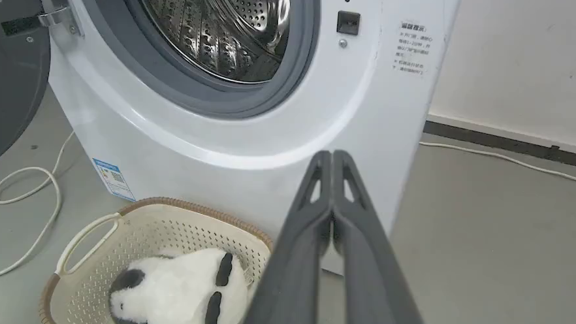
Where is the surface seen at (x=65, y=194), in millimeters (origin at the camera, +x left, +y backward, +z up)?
(573, -889, -86)

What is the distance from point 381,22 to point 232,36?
40.8 centimetres

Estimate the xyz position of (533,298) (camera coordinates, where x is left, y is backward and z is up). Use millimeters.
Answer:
(-510, -596, -286)

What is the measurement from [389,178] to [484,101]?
0.63 m

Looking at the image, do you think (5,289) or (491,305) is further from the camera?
(5,289)

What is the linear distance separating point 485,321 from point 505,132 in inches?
21.59

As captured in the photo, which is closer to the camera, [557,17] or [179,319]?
[179,319]

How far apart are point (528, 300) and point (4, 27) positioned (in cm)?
102.0

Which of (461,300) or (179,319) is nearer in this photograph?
(179,319)

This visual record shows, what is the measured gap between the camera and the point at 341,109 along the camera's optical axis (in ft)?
1.38

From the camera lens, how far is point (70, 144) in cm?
103.6

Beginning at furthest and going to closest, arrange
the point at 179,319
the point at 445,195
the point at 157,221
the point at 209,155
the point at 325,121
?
the point at 445,195, the point at 157,221, the point at 209,155, the point at 179,319, the point at 325,121

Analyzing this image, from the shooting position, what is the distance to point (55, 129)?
109.4cm

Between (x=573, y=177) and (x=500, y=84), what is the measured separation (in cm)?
34.4

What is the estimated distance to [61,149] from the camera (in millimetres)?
1016

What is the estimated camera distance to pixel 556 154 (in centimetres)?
82.2

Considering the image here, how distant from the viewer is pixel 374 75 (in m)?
0.35

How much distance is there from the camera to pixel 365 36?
0.35m

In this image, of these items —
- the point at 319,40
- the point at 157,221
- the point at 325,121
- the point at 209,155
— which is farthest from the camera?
the point at 157,221

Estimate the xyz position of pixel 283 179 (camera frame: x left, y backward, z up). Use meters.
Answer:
(0.006, -0.521, -0.028)

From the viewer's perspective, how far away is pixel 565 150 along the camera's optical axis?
0.80m

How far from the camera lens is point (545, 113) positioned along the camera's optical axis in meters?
0.79

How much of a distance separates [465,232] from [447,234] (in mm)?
48
